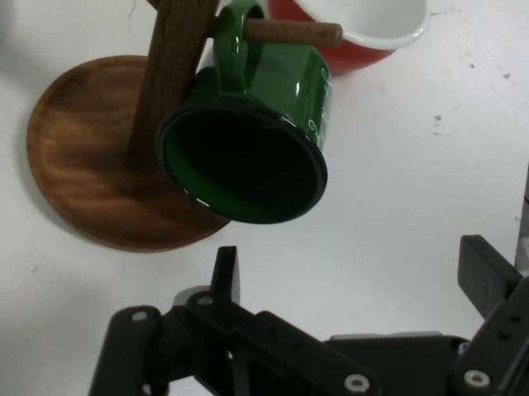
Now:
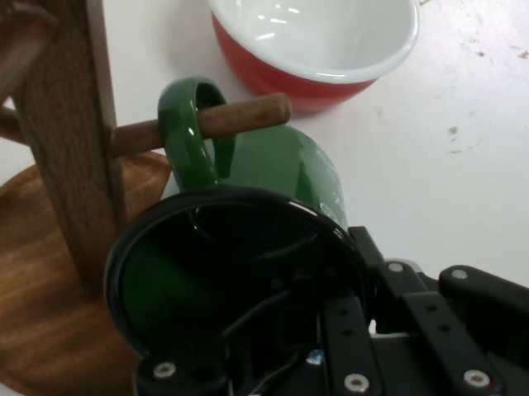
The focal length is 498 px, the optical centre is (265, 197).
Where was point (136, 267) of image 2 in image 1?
[207, 114]
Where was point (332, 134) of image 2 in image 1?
[341, 96]
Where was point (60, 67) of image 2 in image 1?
out of view
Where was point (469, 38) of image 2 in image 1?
[465, 51]
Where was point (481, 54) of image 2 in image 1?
[472, 66]
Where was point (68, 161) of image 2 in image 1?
[180, 23]
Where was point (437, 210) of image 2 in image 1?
[412, 175]
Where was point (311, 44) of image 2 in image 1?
[338, 21]
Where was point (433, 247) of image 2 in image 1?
[403, 201]
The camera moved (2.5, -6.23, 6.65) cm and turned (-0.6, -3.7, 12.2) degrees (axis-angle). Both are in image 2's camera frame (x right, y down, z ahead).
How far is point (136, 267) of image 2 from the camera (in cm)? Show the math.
Match in image 1: (207, 114)
Lens distortion: small
Corrected for the turn = (207, 114) rotated by (0.6, 3.7, -12.2) degrees = (222, 120)
Parallax in y = 120 - 267 = -147 px
Pixels from centre = 120 - 197 = -77 px
Depth = (focal length · move down - pixels from centre · move ahead) / parallax = (498 · (-6.23) - (-77) · 6.65) / (-147) = (-3102.54 - (-512.05)) / (-147) = -2590.49 / (-147) = 17.6 cm
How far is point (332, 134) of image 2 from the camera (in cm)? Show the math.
Match in image 1: (341, 96)
Lens distortion: small
Corrected for the turn = (341, 96) rotated by (0.6, 3.7, -12.2) degrees = (350, 72)
Parallax in y = 72 - 134 = -62 px
Pixels from centre = 72 - 197 = -125 px
Depth = (focal length · move down - pixels from centre · move ahead) / parallax = (498 · (-6.23) - (-125) · 6.65) / (-62) = (-3102.54 - (-831.25)) / (-62) = -2271.29 / (-62) = 36.6 cm
